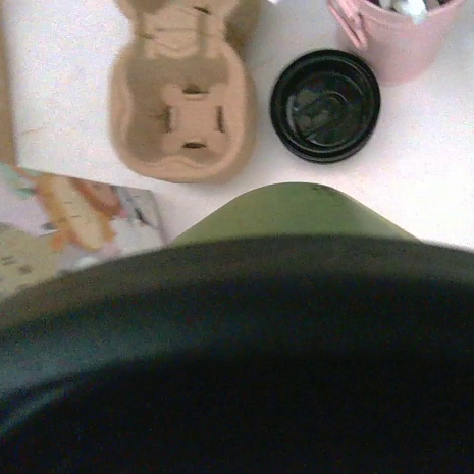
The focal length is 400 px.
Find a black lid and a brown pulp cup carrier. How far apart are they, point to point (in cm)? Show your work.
Black lid: at (325, 101), depth: about 33.8 cm
Brown pulp cup carrier: at (182, 97), depth: about 33.2 cm
Gap across the image: about 11.9 cm
Depth gap = 33.8 - 33.2 = 0.6 cm
Distance = sqrt(gap across the image^2 + depth gap^2) = sqrt(11.9^2 + 0.6^2) = 11.9 cm
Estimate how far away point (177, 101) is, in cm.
33.3
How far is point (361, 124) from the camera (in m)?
0.324
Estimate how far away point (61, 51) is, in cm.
38.4
